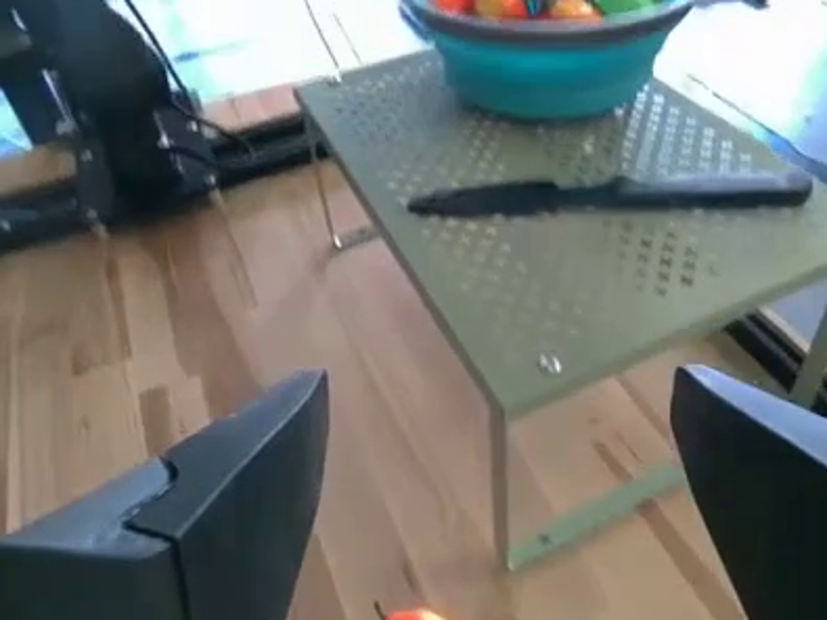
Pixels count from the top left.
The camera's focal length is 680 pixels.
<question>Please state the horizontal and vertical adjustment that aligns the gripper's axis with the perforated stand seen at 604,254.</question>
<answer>6.8 centimetres to the right, 5.7 centimetres down.</answer>
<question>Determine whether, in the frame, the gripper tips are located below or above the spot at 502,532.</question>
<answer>Above.</answer>
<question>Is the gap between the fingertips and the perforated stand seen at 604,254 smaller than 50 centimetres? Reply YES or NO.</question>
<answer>YES.</answer>
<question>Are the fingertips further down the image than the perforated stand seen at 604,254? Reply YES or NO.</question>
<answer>YES.</answer>
